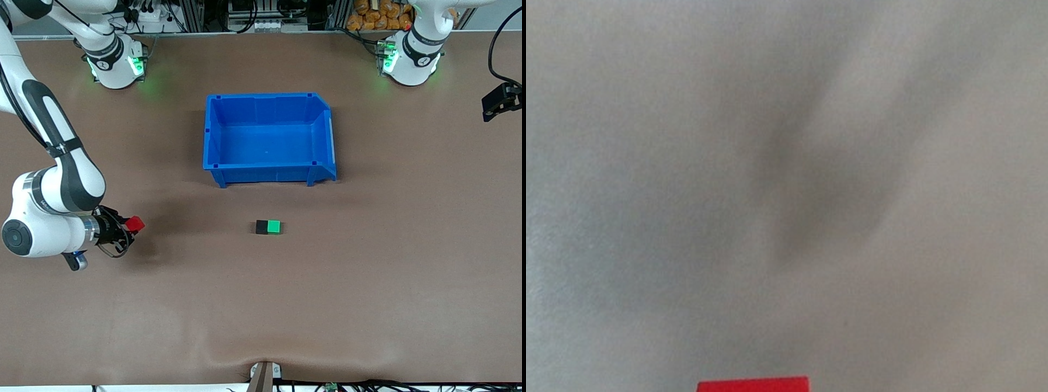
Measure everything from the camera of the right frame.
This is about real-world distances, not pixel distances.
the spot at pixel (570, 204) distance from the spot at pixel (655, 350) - 7.7 centimeters
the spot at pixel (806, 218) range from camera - 22.4 centimeters
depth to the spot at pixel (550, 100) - 19.1 centimeters
